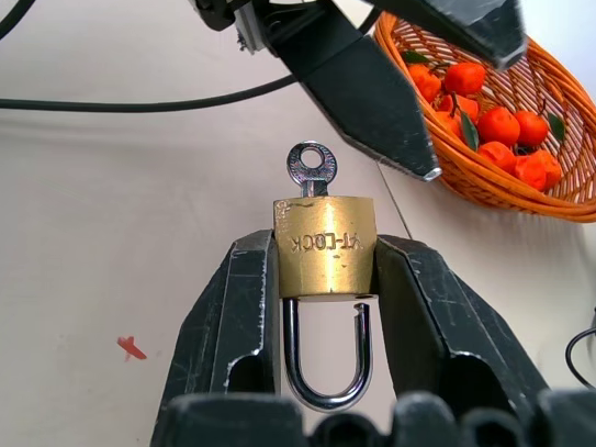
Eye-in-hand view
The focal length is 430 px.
How far from the surface at (216, 19) is the key located at (310, 169)? Reply in plain English.
About 2.1 inches apart.

Would the key located at (310, 169) be farther from the viewpoint than the surface at (453, 57)?
No

Next, the distance between the padlock located at (324, 252) and the surface at (277, 221). Reply in plain English.
Around 0.5 inches, point to point.

Tell me the distance from the viewpoint to the surface at (277, 221). Reply in plain English.
Approximately 3.9 inches.

Which sits closer to the camera, the padlock located at (324, 252) or the surface at (587, 122), in this frame? Reply in plain English.
Pretty sure it's the padlock located at (324, 252).

So which is further, the surface at (453, 196) or the surface at (210, 330)? Reply in plain English.
Looks like the surface at (453, 196).

Tell me the distance from the camera to the surface at (224, 305). Reply in plain English.
2.7 inches or so.

distance camera the surface at (216, 19)
Reply in plain English.
Roughly 4.8 inches.

